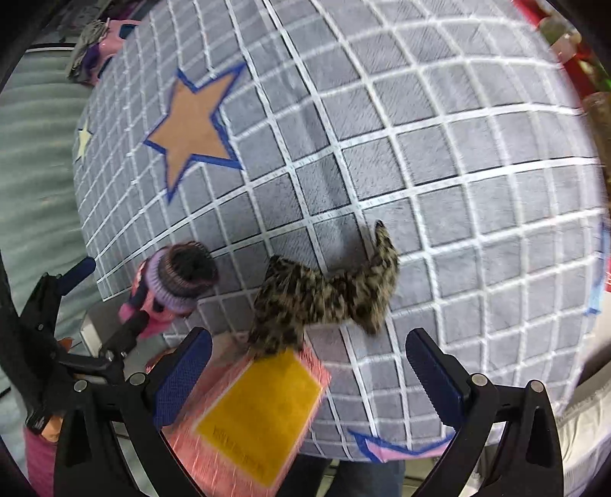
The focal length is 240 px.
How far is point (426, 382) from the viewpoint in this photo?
81 millimetres

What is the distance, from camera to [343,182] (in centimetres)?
14.4

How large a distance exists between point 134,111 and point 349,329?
1.145 feet

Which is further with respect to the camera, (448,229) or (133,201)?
(133,201)

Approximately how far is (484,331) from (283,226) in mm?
172

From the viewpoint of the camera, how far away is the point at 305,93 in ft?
0.43

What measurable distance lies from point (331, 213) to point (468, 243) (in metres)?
0.09

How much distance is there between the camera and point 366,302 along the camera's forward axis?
143 mm

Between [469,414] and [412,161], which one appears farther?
[412,161]

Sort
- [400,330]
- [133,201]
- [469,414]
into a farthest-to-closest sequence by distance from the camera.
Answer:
1. [133,201]
2. [400,330]
3. [469,414]

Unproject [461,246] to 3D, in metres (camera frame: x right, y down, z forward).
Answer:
(0.097, -0.009, 0.127)

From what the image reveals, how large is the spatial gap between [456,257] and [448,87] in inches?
4.35

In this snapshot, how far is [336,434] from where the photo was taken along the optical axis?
22.1 centimetres

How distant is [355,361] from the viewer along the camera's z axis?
0.593 ft

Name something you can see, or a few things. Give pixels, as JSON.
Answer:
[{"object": "pink box", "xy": [252, 416]}]

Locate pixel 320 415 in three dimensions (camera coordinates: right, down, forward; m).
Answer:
(0.014, 0.171, 0.219)

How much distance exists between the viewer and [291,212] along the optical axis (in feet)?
0.54

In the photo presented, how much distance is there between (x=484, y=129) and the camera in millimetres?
97
